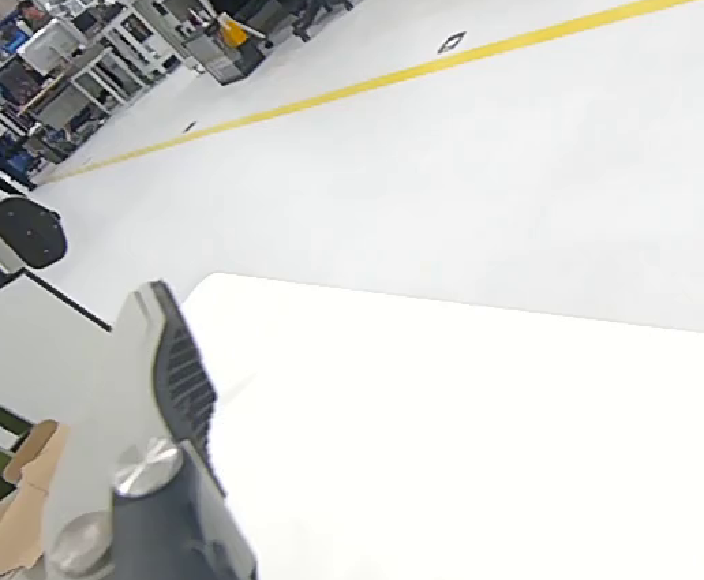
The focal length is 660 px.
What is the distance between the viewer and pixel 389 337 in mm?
529

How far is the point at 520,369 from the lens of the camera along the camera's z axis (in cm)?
41.0

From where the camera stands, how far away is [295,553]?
18.12 inches

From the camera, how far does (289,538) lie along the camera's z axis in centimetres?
47.3

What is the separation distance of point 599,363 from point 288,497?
0.825 feet

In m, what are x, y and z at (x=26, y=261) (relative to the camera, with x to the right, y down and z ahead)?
(-0.235, -0.024, 0.547)

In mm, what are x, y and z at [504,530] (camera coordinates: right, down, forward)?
(79, 129, 351)

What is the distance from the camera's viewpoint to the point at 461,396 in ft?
1.424

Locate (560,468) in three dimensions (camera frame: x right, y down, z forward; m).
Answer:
(0.110, 0.097, 0.345)

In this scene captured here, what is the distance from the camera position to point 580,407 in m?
0.358

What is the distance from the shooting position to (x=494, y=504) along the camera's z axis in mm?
365

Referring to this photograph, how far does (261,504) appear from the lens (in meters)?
0.519

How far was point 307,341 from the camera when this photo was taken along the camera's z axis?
0.611 metres
